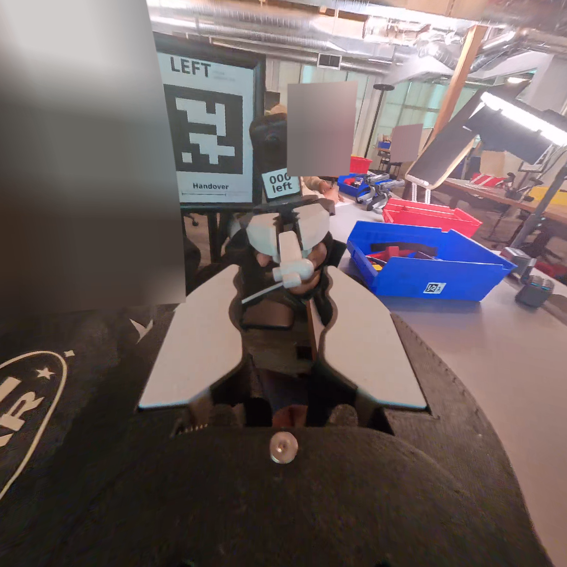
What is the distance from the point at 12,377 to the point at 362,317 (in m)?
0.255

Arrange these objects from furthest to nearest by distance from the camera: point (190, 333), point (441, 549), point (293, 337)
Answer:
point (293, 337), point (190, 333), point (441, 549)

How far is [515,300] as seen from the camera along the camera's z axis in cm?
57.9

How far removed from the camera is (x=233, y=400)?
0.244ft

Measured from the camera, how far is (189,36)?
14.197 ft

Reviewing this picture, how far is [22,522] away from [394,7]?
5421mm

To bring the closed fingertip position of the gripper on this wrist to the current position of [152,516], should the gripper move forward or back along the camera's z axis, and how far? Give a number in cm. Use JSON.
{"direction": "back", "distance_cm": 10.4}

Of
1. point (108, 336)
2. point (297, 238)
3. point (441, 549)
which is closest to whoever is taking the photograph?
point (441, 549)

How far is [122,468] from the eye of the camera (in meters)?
0.050

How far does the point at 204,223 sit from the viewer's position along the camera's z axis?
9.165ft

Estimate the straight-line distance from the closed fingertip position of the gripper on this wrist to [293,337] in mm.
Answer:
1291

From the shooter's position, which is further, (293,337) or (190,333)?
(293,337)

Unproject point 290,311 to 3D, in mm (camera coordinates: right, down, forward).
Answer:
(17, 65, 547)

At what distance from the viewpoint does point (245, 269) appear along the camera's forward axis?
1.198 ft

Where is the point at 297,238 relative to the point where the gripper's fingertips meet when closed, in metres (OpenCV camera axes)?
(0.009, -0.022, 0.015)

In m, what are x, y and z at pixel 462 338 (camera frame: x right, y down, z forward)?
(0.332, 0.102, 0.442)

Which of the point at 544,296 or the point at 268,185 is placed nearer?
the point at 268,185

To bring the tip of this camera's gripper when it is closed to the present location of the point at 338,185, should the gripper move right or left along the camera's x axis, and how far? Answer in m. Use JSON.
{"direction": "right", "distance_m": 0.355}

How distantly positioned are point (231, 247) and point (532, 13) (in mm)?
5926

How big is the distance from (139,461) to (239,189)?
24.04 inches

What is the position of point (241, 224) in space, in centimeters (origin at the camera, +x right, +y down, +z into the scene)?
(-3.8, -5.4, 21.6)

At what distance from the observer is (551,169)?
3.302 metres

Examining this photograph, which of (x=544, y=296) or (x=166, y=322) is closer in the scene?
(x=166, y=322)

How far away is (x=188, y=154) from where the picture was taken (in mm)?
520

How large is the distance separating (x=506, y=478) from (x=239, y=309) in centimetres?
9.1

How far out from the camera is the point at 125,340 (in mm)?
263

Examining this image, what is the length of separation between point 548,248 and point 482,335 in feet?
9.607
